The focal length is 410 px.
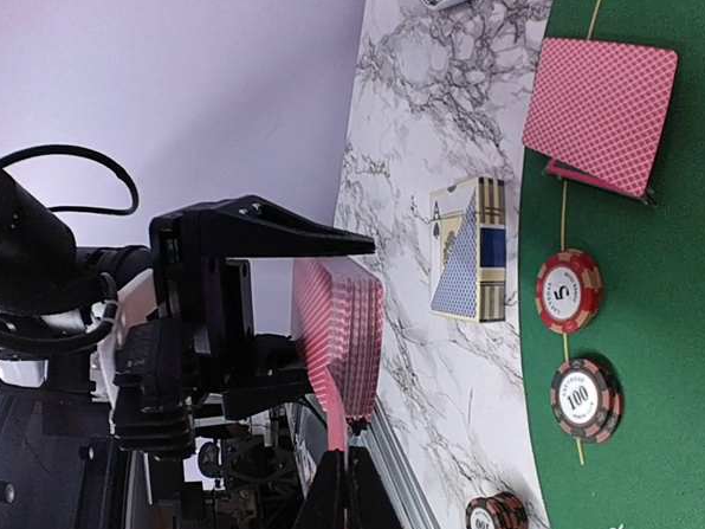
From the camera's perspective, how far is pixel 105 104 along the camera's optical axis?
496mm

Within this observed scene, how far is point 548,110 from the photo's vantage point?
0.614ft

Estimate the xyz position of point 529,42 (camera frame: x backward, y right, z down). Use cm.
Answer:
(-21.0, 11.0, -13.7)

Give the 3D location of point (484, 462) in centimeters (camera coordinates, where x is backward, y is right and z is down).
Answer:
(-25.3, 9.3, 13.8)

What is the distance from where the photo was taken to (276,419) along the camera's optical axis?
134.8 cm

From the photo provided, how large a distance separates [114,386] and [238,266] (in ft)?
0.364

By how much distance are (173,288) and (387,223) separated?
291 mm

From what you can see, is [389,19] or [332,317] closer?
[332,317]

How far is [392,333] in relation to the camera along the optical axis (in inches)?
16.43

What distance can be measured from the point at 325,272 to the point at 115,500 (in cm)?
549.5

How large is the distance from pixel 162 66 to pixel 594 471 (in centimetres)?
64.5

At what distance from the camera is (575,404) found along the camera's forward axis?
172 mm

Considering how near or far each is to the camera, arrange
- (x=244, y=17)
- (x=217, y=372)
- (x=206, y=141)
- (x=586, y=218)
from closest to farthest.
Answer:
(x=586, y=218)
(x=217, y=372)
(x=244, y=17)
(x=206, y=141)

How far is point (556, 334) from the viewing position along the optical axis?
0.198m

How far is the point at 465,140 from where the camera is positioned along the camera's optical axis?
11.36 inches

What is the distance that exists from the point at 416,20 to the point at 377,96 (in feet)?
0.383

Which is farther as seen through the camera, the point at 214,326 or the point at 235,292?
the point at 235,292

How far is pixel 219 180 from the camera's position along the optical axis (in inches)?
23.88

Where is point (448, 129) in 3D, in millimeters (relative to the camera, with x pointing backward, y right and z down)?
(-310, 78, -108)

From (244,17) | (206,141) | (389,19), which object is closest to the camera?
(389,19)

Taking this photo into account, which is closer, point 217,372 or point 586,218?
point 586,218

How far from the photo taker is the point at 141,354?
11.9 centimetres

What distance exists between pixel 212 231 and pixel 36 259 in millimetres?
89
